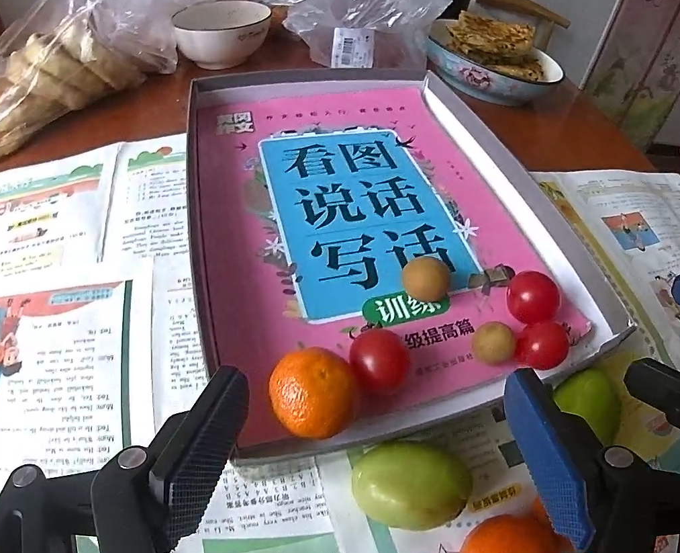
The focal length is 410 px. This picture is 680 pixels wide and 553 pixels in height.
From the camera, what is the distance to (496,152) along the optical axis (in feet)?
0.987

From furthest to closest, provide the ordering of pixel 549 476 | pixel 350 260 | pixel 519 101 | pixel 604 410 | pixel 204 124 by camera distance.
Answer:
pixel 519 101
pixel 204 124
pixel 350 260
pixel 604 410
pixel 549 476

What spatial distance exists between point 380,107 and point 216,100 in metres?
0.149

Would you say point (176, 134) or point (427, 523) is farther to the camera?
point (176, 134)

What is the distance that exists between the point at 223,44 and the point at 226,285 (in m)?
0.284

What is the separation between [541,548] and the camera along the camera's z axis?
12.6cm

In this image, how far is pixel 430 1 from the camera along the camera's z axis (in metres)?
0.324

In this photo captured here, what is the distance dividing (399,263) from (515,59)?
34.5cm

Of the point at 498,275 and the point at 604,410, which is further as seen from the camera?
the point at 498,275

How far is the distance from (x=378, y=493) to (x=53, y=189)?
0.317 m

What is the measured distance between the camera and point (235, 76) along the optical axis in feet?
1.048

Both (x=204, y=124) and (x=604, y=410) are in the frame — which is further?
(x=204, y=124)

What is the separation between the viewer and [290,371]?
16.5 cm

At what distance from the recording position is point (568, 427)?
0.081 m

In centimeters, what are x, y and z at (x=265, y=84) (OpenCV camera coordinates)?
(-6.9, -16.8, 33.5)

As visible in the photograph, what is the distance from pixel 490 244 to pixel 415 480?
174 mm

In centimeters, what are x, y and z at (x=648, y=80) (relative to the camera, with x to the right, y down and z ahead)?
(151.8, -98.3, 147.4)

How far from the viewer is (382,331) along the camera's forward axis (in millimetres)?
189

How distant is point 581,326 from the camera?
22.4 centimetres

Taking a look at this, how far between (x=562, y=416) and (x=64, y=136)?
426mm

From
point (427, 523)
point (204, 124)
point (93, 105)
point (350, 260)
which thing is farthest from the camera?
point (93, 105)

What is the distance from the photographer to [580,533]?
5.8cm

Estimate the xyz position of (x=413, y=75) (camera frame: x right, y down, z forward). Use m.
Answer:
(0.069, -0.195, 0.366)
